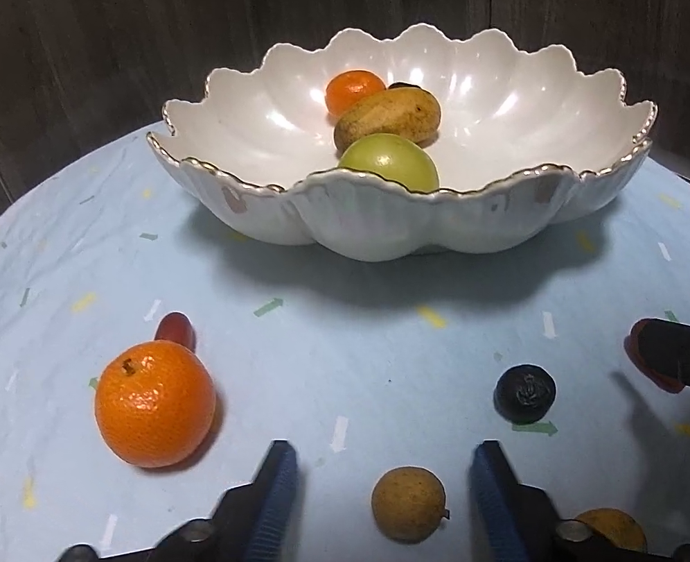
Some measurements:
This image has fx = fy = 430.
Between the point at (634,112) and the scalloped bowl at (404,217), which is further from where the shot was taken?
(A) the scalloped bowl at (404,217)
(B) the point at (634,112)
B
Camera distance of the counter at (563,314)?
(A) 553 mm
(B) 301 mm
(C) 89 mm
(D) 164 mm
D
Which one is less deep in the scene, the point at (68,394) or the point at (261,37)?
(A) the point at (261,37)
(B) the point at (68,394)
B
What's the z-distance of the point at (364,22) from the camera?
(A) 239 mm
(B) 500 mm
B
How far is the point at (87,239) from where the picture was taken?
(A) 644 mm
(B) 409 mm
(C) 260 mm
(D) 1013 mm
C
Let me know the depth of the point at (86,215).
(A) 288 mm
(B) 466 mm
A
